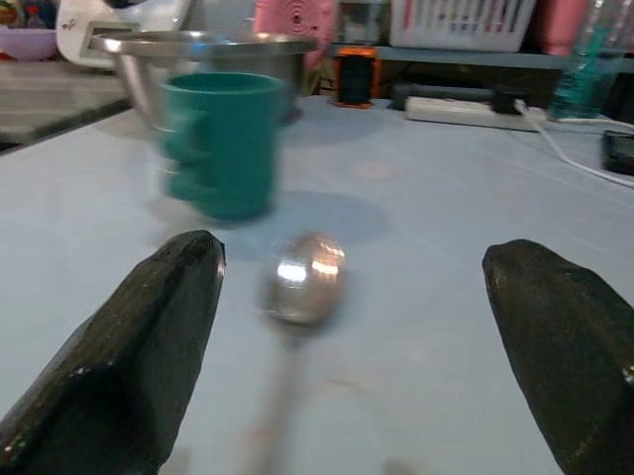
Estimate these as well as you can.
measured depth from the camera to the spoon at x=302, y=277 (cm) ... 21.2
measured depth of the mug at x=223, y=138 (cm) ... 24.3
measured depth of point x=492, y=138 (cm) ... 53.0
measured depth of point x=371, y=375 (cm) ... 17.9
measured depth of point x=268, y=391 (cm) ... 17.0
